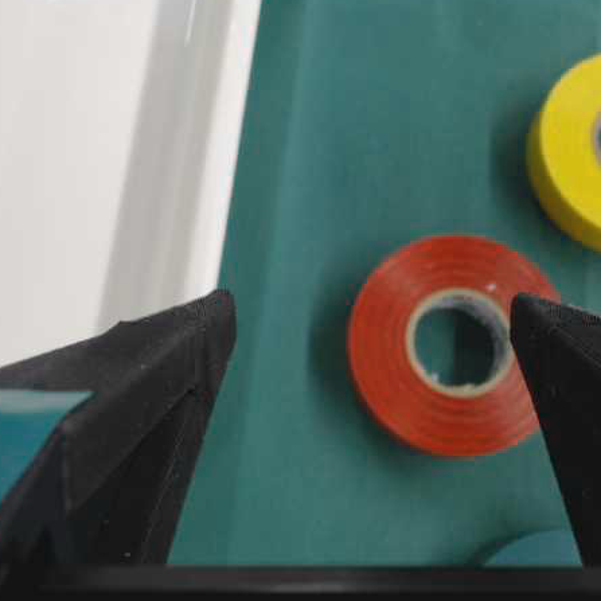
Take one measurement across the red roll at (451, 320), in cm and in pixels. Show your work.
Physical size: about 7.3 cm
Edges: (430, 452), (466, 236)
Size in pixels = sqrt((466 - 430)^2 + (452 - 236)^2) = 219 px
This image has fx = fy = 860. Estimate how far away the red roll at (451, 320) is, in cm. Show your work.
Distance from the camera = focal length * physical size / size in pixels = 860 * 7.3 / 219 = 28.7 cm
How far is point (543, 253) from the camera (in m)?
0.310
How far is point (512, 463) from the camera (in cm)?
28.7
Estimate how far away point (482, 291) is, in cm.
28.4
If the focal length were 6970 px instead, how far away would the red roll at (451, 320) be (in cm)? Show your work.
Distance from the camera = focal length * physical size / size in pixels = 6970 * 7.3 / 219 = 232.3 cm
